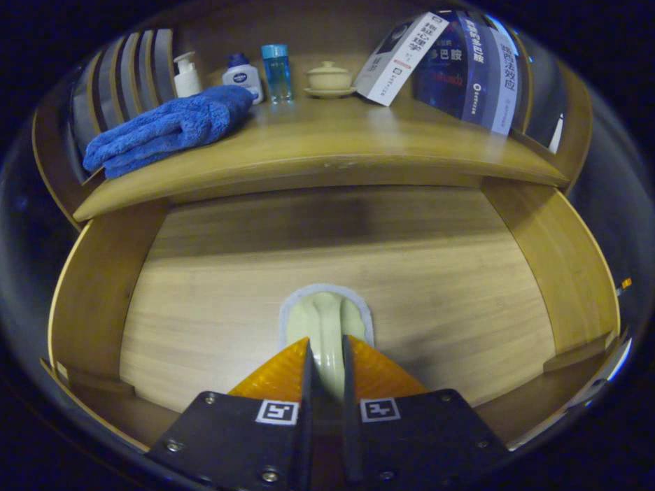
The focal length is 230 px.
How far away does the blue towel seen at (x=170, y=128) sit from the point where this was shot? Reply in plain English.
Seen from the camera, the blue towel seen at (x=170, y=128) lies at a depth of 13.2 centimetres.
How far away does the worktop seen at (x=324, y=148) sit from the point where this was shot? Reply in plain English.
Seen from the camera, the worktop seen at (x=324, y=148) lies at a depth of 13.5 centimetres.
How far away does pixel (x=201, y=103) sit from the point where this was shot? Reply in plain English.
Seen from the camera, pixel (x=201, y=103) lies at a depth of 12.9 centimetres.
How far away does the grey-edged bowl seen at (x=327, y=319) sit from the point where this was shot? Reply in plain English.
Seen from the camera, the grey-edged bowl seen at (x=327, y=319) lies at a depth of 14.8 centimetres.
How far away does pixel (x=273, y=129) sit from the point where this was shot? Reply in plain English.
Seen from the camera, pixel (x=273, y=129) lies at a depth of 17.6 centimetres.
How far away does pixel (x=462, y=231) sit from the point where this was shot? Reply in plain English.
Seen from the camera, pixel (x=462, y=231) lies at a depth of 23.0 centimetres.
